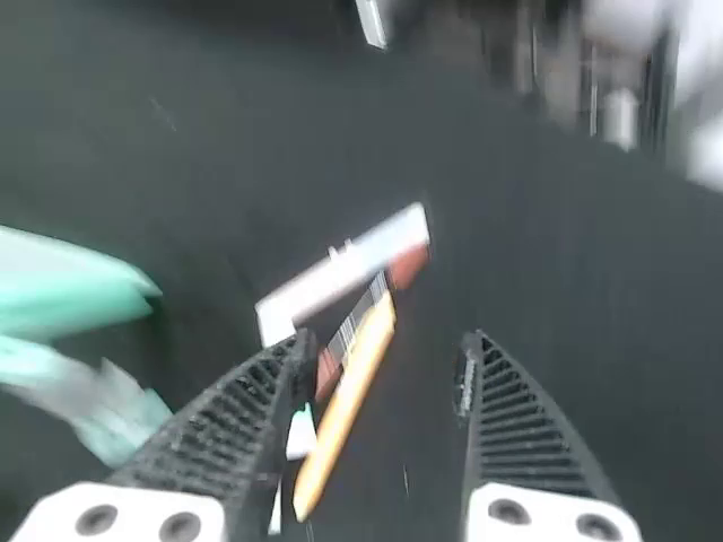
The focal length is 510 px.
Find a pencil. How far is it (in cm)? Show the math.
Location: (377, 326)
Endpoints: (295, 512), (390, 297)
Size in the image = √((390 - 295)² + (512 - 297)²) = 235 px
True size ≈ 14.6 cm
Distance from the camera = focal length × true size / size in the image = 510 × 14.6 / 235 = 31.7 cm
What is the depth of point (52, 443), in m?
0.29
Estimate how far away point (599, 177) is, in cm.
42.2
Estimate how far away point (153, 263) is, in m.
0.34
